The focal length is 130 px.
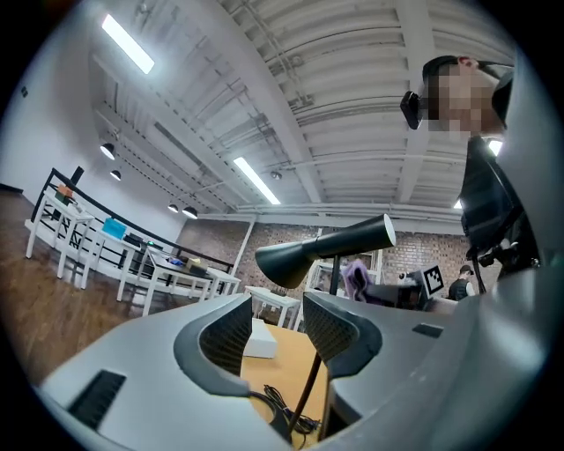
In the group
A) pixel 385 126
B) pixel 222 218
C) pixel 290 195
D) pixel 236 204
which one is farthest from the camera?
pixel 222 218

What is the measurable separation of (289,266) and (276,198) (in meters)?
2.21

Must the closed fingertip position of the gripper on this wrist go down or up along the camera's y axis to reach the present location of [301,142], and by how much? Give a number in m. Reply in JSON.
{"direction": "up", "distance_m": 1.199}

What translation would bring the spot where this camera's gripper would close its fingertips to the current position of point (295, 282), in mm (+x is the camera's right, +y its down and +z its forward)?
(25, 71, 160)

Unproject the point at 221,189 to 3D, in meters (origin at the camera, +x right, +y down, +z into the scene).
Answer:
(-1.632, -0.956, 3.472)

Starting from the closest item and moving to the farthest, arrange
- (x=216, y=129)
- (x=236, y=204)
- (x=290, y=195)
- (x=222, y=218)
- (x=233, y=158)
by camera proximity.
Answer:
(x=216, y=129), (x=233, y=158), (x=290, y=195), (x=236, y=204), (x=222, y=218)

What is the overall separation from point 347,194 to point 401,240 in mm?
1345

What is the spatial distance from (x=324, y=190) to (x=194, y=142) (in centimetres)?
279.5

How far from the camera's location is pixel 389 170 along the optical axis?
166.0 cm

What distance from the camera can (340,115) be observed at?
4.249ft

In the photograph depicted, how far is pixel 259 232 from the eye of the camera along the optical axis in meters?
3.58

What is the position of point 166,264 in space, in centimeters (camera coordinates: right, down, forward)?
(-134.7, 48.5, 126.6)

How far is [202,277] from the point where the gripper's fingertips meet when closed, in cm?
186.8

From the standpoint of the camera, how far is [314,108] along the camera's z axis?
132.4 centimetres

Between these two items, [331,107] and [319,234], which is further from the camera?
[319,234]

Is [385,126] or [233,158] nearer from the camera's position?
[385,126]

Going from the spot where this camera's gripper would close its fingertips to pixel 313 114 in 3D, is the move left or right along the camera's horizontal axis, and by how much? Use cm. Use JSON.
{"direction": "right", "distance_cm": 41.2}

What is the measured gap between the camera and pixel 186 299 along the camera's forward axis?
2022mm

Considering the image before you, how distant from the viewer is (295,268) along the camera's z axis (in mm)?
261

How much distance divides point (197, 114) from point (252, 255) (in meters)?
3.21

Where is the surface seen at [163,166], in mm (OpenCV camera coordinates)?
(-3263, -1602, 2839)

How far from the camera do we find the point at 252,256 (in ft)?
10.80

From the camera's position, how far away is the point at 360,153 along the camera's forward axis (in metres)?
1.66

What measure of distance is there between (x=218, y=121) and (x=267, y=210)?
2.22m

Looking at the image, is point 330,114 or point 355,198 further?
point 355,198

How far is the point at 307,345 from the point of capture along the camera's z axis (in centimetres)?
59.7

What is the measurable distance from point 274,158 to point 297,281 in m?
2.40
